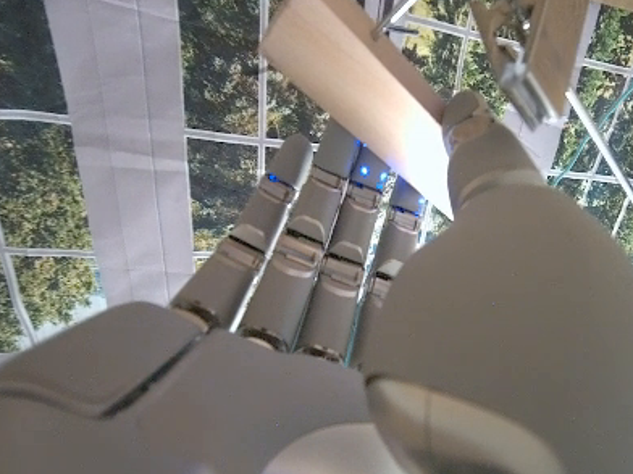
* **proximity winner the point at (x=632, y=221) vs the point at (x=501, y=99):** The point at (x=501, y=99).
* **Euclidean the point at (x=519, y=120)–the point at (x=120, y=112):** 69 centimeters.
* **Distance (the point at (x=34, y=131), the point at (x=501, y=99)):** 76 centimeters.
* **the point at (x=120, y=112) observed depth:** 59 centimeters.
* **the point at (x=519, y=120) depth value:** 68 centimeters.
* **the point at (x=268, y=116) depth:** 61 centimeters.
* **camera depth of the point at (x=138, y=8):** 55 centimeters.
